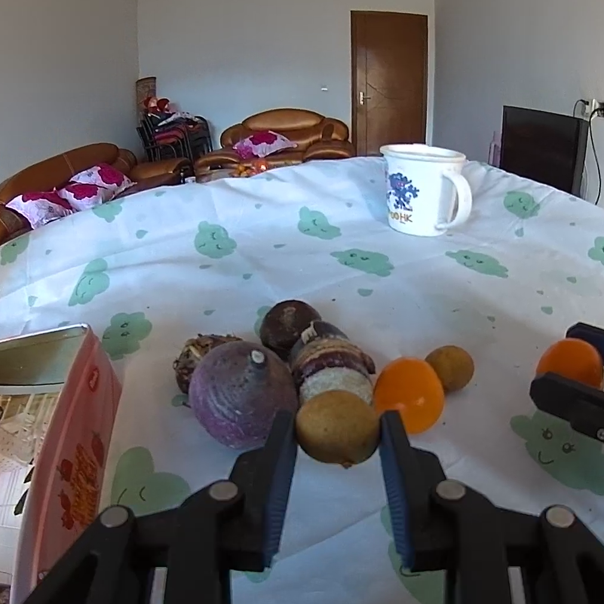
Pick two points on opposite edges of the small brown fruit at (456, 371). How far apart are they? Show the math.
Actual span ≈ 2.7 cm
Endpoints: (440, 346), (465, 386)
Span in pixels = √((465 − 440)² + (386 − 346)²) = 47 px
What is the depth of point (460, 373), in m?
0.193
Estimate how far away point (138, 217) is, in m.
0.361
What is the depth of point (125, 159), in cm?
283.8
